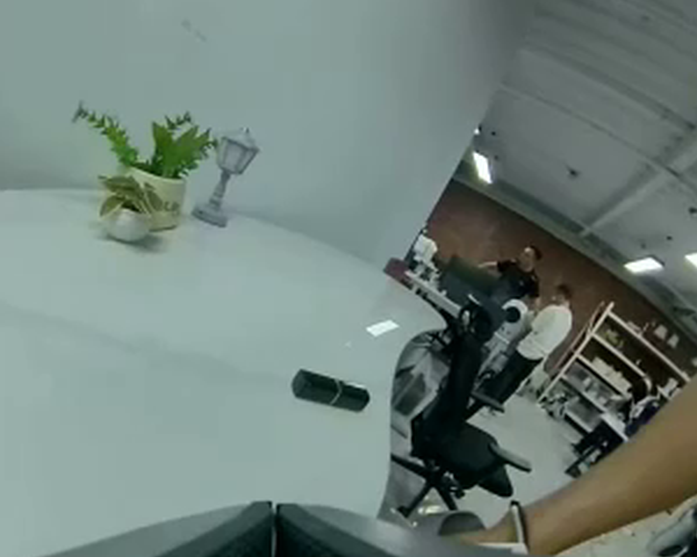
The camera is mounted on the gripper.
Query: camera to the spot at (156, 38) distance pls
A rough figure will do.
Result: About 48 cm from the camera.
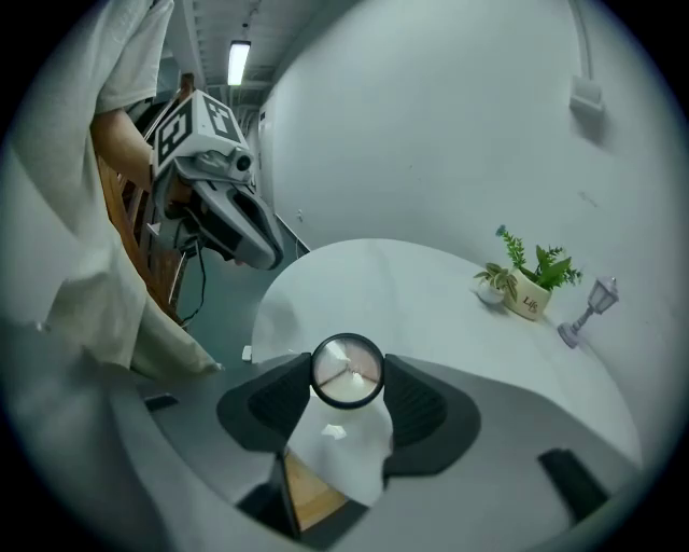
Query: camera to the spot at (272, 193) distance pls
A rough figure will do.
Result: About 233 cm from the camera.
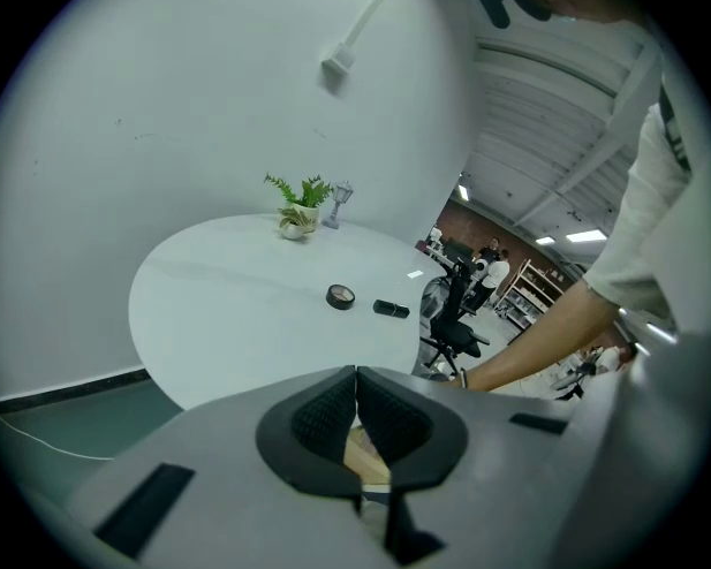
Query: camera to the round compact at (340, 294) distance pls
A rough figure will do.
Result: About 30 cm from the camera.
